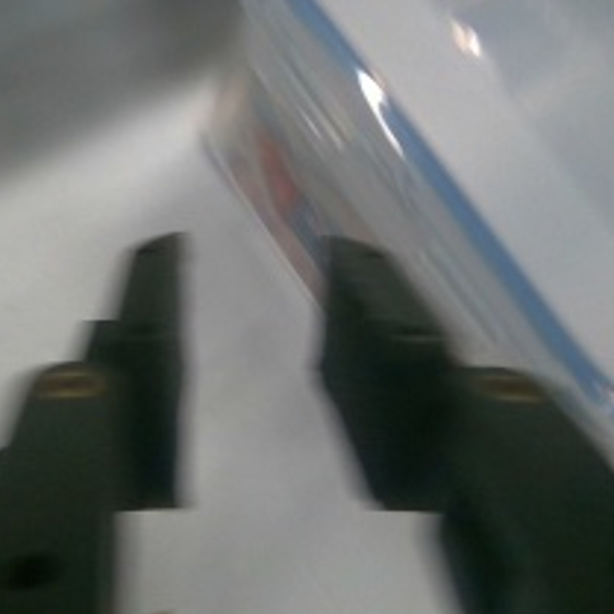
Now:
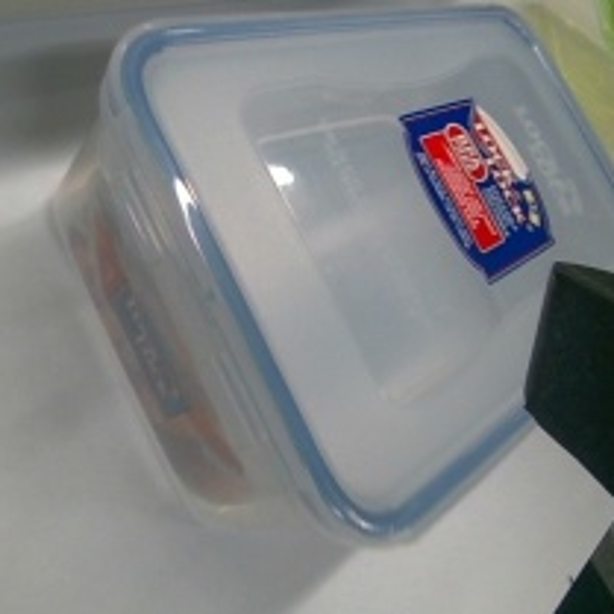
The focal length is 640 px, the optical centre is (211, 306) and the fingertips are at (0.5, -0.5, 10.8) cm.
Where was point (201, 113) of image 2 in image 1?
out of view
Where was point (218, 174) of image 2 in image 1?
[390, 40]
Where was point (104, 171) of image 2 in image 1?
[259, 72]
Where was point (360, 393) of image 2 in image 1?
[611, 264]
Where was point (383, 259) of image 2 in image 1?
out of view
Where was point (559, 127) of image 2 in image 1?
out of view
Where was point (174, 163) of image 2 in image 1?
[341, 38]
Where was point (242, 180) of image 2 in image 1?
[421, 40]
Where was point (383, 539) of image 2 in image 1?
out of view
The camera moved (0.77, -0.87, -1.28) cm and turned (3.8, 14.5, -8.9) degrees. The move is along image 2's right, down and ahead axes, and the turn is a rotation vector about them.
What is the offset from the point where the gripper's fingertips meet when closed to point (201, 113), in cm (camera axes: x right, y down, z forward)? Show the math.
Match in image 1: out of view, so can't triangulate
Depth ≈ 13.8 cm
Right of the camera = (x - centre x) × depth / focal length = (201 - 211) × 13.8 / 640 = -0.2 cm
Down from the camera = (y - centre y) × depth / focal length = (113 - 306) × 13.8 / 640 = -4.2 cm
From the fingertips = (right, down, depth) - fingertips = (-0.2, -4.2, 13.8) - (0.5, -0.5, 10.8) = (-0.7, -3.7, 3.0) cm
If I closed now, would that point be between the fingertips? no
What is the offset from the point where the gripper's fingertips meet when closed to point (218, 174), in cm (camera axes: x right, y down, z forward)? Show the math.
Match in image 1: (390, 40)
Lens distortion: small
Corrected for the turn = (390, 40) rotated by (-3.8, -14.5, 8.9) degrees = (255, 115)
Shift in y = 115 - 174 = -59 px
Pixels from centre = 115 - 306 = -191 px
Depth = (focal length × move down - pixels from centre × move ahead) / shift = (640 × (-0.87) - (-191) × (-1.28)) / (-59) = (-556.8 - 244.48) / (-59) = -801.28 / (-59) = 13.6 cm
Right of the camera = (x - centre x) × depth / focal length = (218 - 211) × 13.6 / 640 = 0.1 cm
Down from the camera = (y - centre y) × depth / focal length = (174 - 306) × 13.6 / 640 = -2.8 cm
From the fingertips = (right, down, depth) - fingertips = (0.1, -2.8, 13.6) - (0.5, -0.5, 10.8) = (-0.4, -2.3, 2.8) cm
If I closed now, would that point be between the fingertips? no
